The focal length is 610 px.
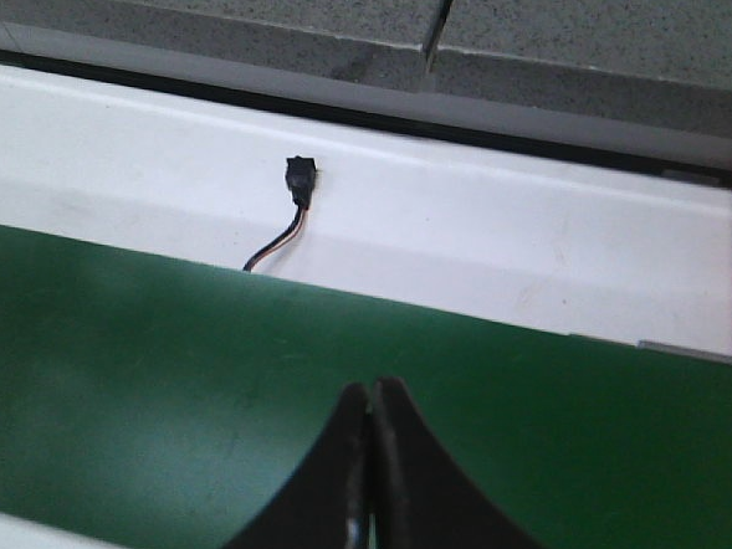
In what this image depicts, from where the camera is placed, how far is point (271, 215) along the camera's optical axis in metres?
0.440

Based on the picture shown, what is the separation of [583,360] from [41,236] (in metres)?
0.305

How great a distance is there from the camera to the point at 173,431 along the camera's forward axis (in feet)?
0.976

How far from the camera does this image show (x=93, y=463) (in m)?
0.292

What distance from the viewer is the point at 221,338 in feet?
1.049

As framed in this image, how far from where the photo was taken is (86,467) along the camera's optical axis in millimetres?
291

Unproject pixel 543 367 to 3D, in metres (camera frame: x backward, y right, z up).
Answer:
(-0.303, 0.087, -0.045)

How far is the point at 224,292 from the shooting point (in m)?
0.333

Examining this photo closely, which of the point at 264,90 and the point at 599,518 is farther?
the point at 264,90

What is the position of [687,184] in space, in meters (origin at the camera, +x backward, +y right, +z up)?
(-0.433, 0.227, 0.064)

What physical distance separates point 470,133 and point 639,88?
0.129 meters

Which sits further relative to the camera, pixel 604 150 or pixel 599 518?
pixel 604 150

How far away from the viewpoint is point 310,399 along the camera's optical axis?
0.302 metres

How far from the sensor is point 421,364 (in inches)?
12.08

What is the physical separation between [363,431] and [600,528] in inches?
8.61

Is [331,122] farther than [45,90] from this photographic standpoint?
No

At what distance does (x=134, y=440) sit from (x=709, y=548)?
26.0 centimetres
